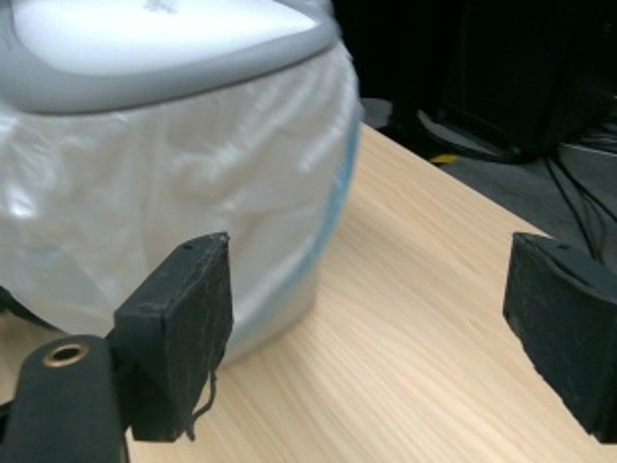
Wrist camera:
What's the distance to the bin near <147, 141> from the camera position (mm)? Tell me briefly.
The camera is 211 millimetres from the bin near <147, 141>.
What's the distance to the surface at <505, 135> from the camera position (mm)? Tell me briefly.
The camera is 1717 millimetres from the surface at <505, 135>.
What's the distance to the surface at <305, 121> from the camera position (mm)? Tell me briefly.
The camera is 250 millimetres from the surface at <305, 121>.
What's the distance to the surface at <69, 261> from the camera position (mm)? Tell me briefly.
The camera is 236 millimetres from the surface at <69, 261>.
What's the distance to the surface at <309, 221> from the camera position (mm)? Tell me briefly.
The camera is 292 millimetres from the surface at <309, 221>.
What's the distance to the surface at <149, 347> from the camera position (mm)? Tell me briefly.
The camera is 68 millimetres from the surface at <149, 347>.
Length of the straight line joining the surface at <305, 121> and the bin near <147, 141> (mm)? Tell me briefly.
Close to 87 millimetres.
